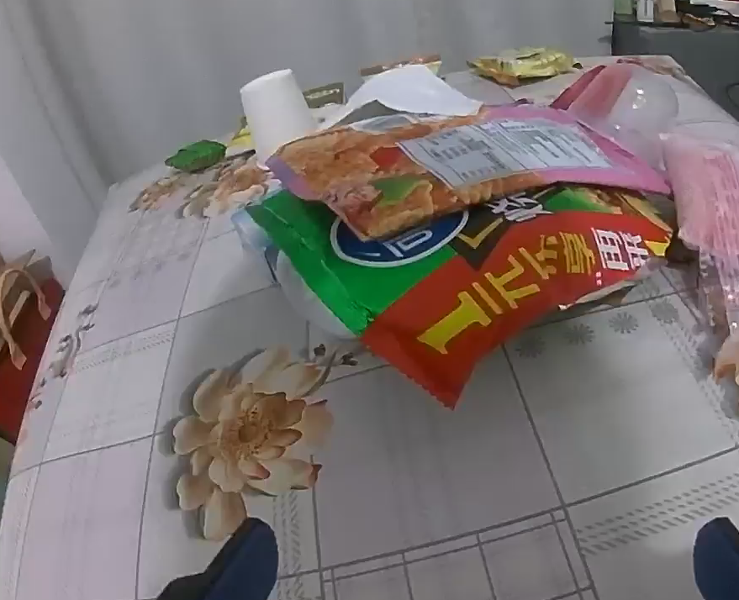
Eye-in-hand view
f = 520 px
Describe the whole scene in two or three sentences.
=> A table covered with a pale, flower-patterned cloth holds a pile of colourful food packets, with a white cup standing behind them. More small packets and some clear and pink plastic items lie toward the back and right. Light grey curtains hang behind the table, and two dark gripper tips show at the bottom edge.
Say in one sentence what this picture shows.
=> A robot gripper's view of a table with a floral cloth, cluttered with food packets, a white cup and plastic packaging.
Please estimate how far the pink-edged food pouch seen at <463, 165> lies from the flowered tablecloth seen at <564, 459>. Give it in centimetres.
=> 14cm.
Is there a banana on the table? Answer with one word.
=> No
